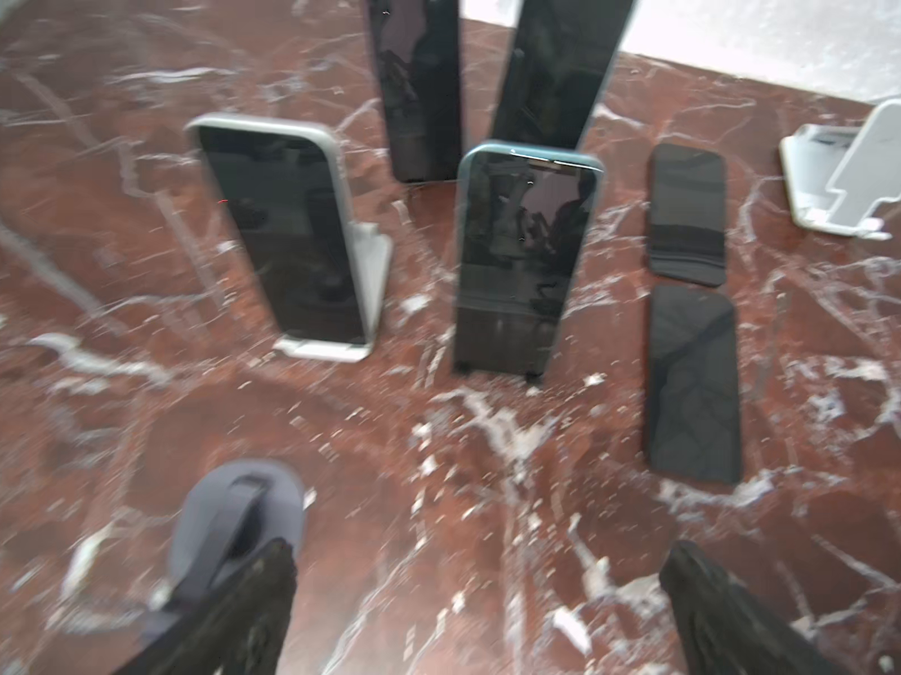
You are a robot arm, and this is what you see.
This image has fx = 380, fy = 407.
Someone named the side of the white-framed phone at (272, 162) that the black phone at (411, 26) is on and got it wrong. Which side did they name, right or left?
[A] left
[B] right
[A] left
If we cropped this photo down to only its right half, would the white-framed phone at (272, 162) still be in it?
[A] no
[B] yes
[A] no
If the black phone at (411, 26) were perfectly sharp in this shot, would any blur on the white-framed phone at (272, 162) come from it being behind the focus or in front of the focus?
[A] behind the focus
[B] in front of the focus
[B] in front of the focus
